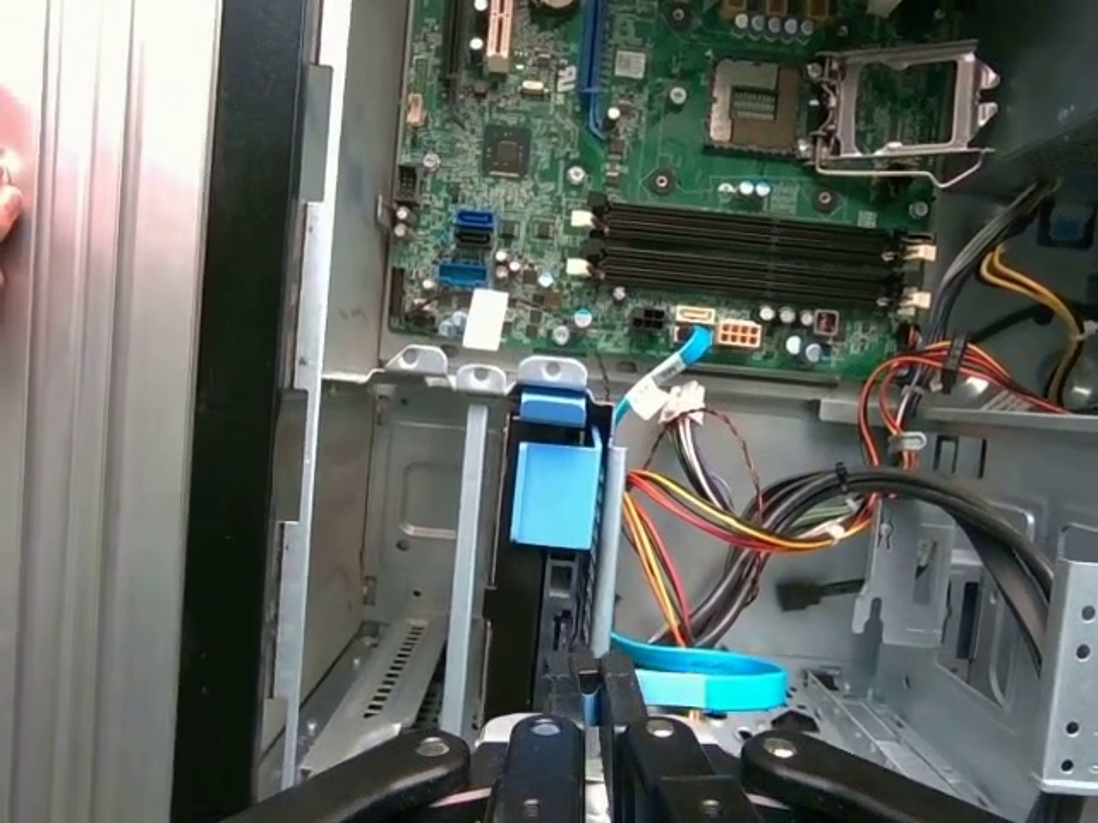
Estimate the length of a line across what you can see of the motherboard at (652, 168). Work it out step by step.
Physical size ≈ 24.2 cm
Edges: (399, 145), (932, 195)
Size in the image = sqrt((932 - 399)^2 + (195 - 145)^2) = 535 px
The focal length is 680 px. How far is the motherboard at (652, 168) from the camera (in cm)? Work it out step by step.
Depth = focal length * physical size / size in the image = 680 * 24.2 / 535 = 30.8 cm
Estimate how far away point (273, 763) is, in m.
0.165
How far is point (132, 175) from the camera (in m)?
0.323
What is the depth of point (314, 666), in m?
0.237
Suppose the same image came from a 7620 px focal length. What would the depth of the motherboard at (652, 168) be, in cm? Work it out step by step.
Depth = focal length * physical size / size in the image = 7620 * 24.2 / 535 = 344.7 cm
